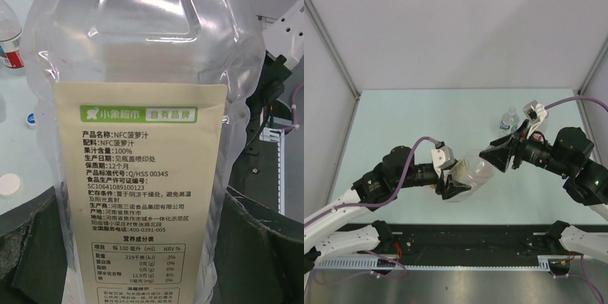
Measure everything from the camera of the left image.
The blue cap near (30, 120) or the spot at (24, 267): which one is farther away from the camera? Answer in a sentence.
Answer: Measured from the camera, the farther of the blue cap near (30, 120) and the spot at (24, 267) is the blue cap near (30, 120).
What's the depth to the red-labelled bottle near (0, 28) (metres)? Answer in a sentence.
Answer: The z-distance from the camera to the red-labelled bottle near (0, 28) is 0.477 m.
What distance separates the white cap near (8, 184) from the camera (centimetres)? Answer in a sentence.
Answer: The range from the camera to the white cap near (8, 184) is 44.5 cm.
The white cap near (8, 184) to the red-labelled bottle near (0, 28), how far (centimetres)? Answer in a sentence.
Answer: The distance separating the white cap near (8, 184) and the red-labelled bottle near (0, 28) is roughly 27.8 cm.
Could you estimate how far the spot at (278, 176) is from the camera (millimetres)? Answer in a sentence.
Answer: Along the camera's viewing axis, the spot at (278, 176) is 476 mm out.
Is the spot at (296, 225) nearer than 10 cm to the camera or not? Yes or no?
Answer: yes
